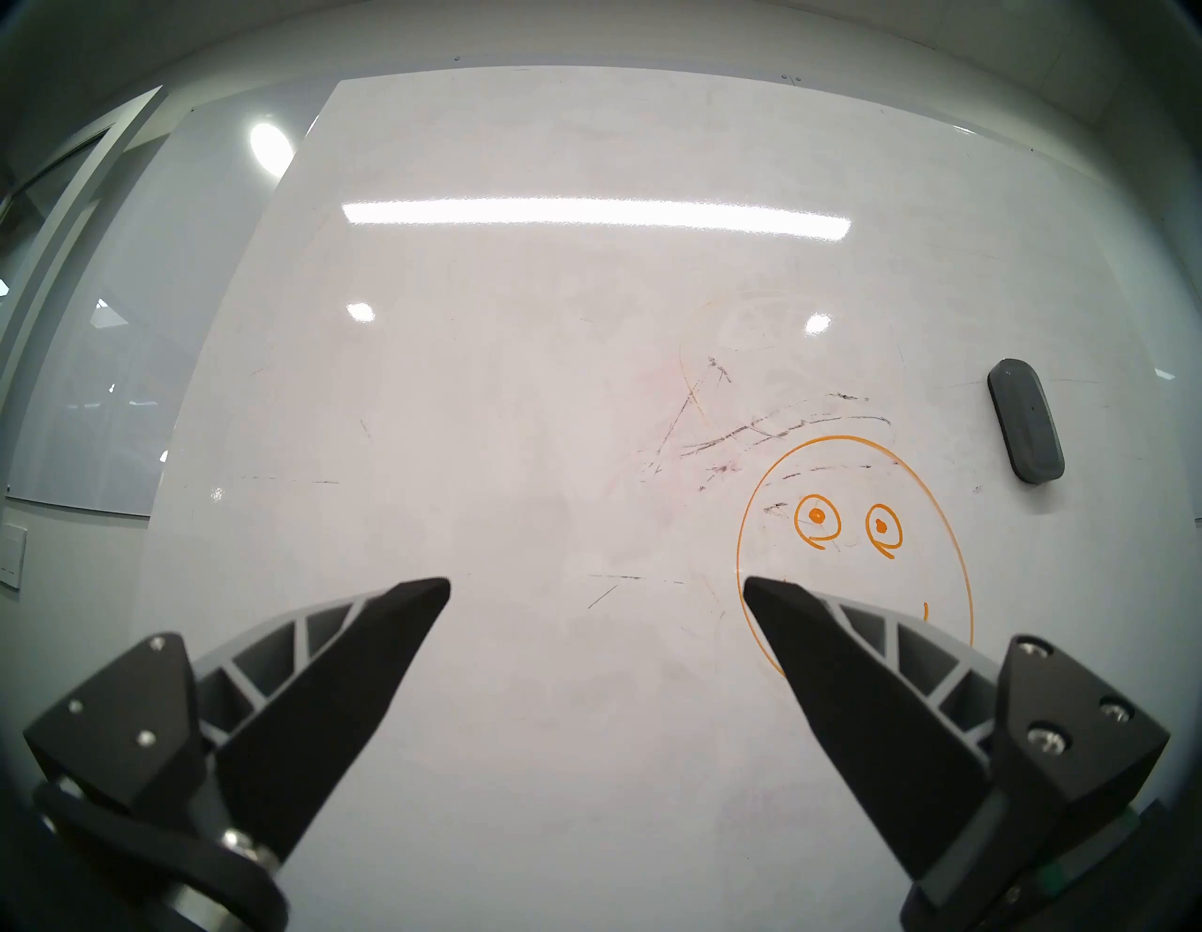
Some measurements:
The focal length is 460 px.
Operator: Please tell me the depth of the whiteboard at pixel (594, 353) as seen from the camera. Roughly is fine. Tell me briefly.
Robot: Roughly 40 centimeters.
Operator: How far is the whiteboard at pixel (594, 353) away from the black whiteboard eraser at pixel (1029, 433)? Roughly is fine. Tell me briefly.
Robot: About 41 centimeters apart.
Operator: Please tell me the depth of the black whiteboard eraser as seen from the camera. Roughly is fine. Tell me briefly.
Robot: It's about 37 centimeters away.
